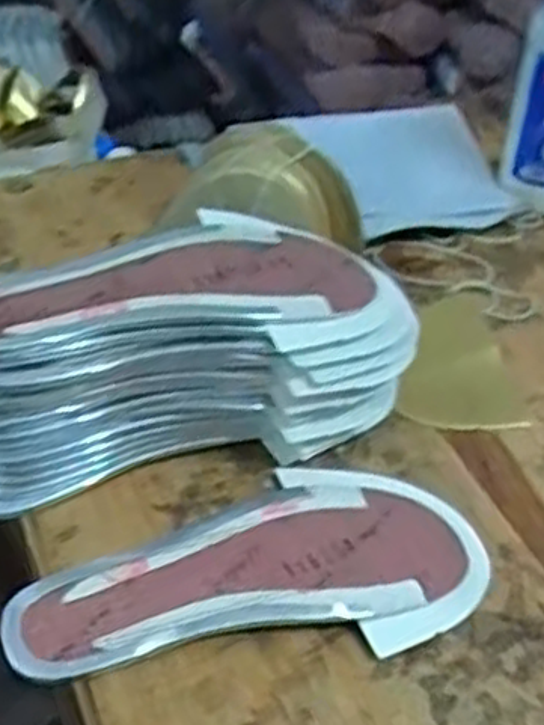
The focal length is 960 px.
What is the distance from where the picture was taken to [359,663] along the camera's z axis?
0.446m

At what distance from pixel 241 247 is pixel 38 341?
121 mm

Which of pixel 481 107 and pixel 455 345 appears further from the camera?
pixel 481 107

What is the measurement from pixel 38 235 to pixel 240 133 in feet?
0.561

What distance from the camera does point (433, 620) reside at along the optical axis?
1.508ft

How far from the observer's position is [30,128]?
3.090ft

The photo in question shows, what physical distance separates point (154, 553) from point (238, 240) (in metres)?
0.173

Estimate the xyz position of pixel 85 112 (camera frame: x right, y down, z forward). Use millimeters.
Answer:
(-183, -244, 957)

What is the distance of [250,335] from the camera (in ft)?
1.589

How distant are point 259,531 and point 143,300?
0.129 metres

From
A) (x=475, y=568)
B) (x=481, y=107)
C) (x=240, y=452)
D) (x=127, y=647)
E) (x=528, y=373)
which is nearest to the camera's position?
(x=127, y=647)

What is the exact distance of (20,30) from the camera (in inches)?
62.79

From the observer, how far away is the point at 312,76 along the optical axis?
176.9cm

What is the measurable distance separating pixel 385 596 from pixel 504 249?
1.069ft

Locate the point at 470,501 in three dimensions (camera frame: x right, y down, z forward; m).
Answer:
(0.110, 0.077, 0.526)

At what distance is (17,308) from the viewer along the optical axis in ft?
1.547

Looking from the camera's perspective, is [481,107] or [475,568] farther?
[481,107]

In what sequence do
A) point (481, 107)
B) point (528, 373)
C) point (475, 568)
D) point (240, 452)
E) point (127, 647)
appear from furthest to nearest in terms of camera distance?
1. point (481, 107)
2. point (528, 373)
3. point (240, 452)
4. point (475, 568)
5. point (127, 647)

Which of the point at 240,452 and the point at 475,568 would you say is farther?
the point at 240,452

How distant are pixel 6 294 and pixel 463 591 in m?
0.272

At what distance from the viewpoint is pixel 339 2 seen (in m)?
1.713

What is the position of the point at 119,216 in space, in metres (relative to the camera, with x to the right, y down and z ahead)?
(-0.114, -0.109, 0.727)

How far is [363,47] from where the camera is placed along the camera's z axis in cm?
179.1
